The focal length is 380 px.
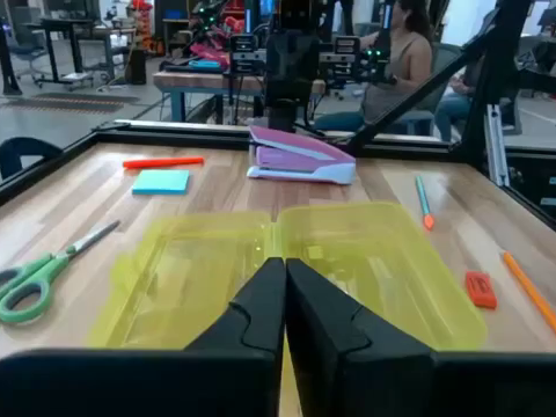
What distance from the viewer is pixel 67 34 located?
5.13m

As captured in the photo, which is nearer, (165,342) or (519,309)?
(165,342)

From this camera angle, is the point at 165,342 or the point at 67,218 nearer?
the point at 165,342

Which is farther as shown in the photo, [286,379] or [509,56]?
[509,56]

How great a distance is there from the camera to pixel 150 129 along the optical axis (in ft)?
2.52

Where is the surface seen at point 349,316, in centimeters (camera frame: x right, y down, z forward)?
(1.3, 2.0, 7.0)

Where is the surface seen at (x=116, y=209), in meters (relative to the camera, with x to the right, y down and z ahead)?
(-0.213, 0.001, 0.483)

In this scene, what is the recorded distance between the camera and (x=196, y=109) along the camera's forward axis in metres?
2.05

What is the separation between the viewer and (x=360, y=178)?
62.8 cm

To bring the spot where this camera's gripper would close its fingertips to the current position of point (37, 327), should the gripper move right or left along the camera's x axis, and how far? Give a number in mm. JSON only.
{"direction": "left", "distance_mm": 203}

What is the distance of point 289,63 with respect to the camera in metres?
0.55

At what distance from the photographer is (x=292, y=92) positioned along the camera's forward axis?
0.68 meters

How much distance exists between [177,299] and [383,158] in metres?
0.52

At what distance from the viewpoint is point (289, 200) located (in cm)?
53.5

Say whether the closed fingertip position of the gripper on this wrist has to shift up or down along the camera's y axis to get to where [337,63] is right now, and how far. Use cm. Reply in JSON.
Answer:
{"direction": "up", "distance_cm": 22.6}

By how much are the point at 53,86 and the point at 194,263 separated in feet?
19.82

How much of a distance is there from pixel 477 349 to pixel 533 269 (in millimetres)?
167

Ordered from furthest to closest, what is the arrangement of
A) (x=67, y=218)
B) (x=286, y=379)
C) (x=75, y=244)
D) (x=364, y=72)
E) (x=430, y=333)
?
(x=364, y=72) > (x=67, y=218) > (x=75, y=244) > (x=430, y=333) > (x=286, y=379)

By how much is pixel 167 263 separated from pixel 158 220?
3.70 inches

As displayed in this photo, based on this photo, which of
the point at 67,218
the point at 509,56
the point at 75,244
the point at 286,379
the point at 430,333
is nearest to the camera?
the point at 286,379

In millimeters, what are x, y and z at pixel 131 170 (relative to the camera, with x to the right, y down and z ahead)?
(-240, -62, 601)

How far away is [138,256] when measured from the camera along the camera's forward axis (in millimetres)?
390

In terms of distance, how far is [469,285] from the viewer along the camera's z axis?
0.38 metres

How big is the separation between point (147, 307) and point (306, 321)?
28.4 centimetres

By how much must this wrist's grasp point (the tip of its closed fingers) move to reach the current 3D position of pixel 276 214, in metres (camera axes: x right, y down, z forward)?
(-0.007, -0.012, 0.388)

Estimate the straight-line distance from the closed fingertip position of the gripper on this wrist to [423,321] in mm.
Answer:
268

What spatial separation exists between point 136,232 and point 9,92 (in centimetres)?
573.1
